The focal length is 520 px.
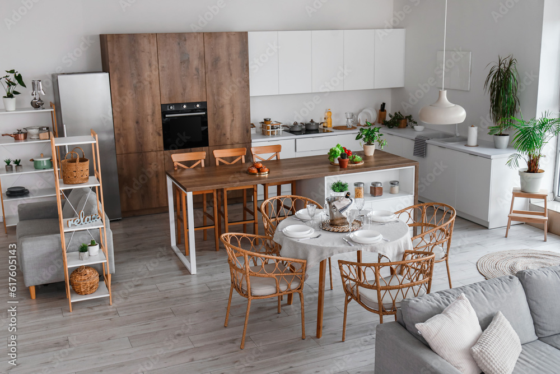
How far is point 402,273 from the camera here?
438 centimetres

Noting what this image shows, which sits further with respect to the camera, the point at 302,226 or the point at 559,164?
the point at 559,164

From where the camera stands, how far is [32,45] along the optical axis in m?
6.68

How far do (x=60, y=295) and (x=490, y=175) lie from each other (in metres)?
4.91

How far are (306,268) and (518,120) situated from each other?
3.52 metres

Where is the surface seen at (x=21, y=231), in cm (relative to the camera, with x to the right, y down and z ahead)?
(-264, 45, 532)

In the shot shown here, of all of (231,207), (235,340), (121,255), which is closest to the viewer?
(235,340)

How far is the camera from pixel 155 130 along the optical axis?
6906mm

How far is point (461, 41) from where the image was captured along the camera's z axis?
23.7ft

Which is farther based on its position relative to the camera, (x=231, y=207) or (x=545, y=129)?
(x=231, y=207)

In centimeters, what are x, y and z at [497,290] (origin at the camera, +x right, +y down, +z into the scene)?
(138, 66, 331)

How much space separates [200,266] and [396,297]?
8.00ft

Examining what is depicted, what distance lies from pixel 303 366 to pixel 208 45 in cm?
458

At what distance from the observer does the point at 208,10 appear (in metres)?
7.38

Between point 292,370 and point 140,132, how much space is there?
164 inches

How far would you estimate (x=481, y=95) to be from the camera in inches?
274

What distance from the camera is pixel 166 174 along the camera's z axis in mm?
5766

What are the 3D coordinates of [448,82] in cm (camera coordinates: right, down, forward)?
(243, -151, 752)

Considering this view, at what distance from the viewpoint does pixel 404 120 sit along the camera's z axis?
8.23 metres

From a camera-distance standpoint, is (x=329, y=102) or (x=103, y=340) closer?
(x=103, y=340)

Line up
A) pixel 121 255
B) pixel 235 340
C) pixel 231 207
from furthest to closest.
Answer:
pixel 231 207 > pixel 121 255 > pixel 235 340

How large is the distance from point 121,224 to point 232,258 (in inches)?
132

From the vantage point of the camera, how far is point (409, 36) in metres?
8.21
